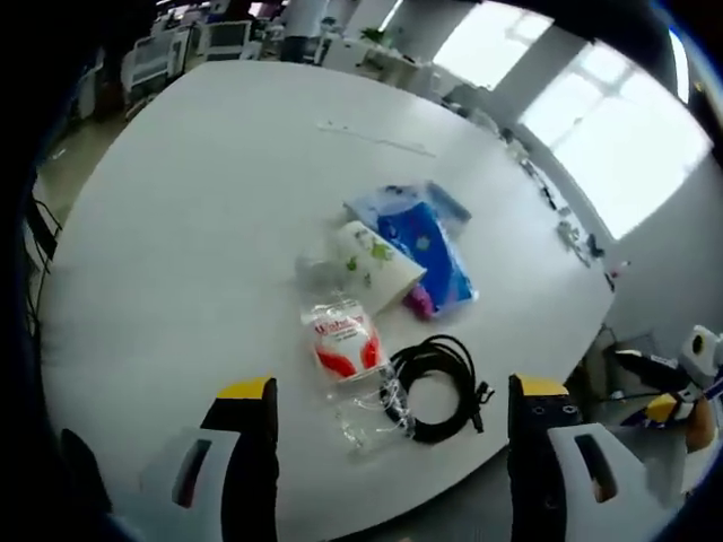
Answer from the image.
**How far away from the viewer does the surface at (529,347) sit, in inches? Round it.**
13

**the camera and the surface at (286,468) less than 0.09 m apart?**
No

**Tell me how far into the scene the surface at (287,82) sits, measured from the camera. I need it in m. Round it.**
0.45

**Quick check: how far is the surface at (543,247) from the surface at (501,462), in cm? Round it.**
58

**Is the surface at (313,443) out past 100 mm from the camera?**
Yes

